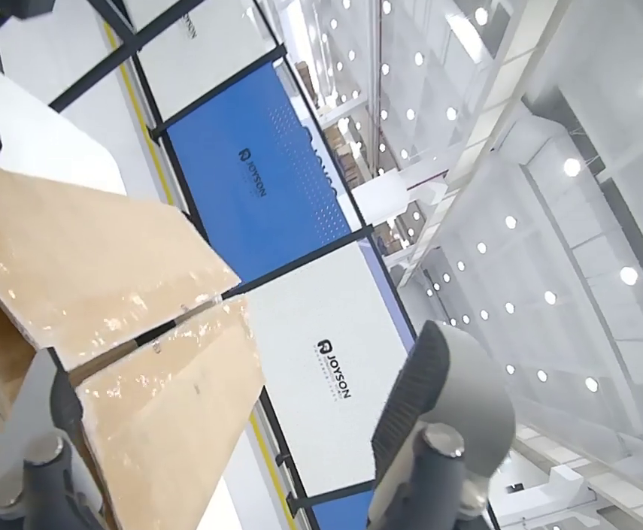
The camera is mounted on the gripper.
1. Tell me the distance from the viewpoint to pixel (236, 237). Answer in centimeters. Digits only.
259.7
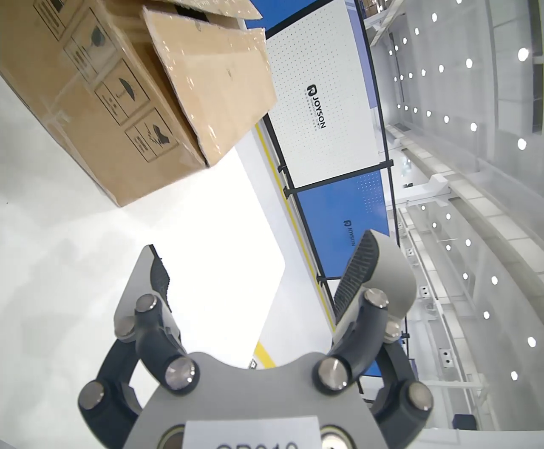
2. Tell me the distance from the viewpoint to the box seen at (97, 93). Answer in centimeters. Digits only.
16.3
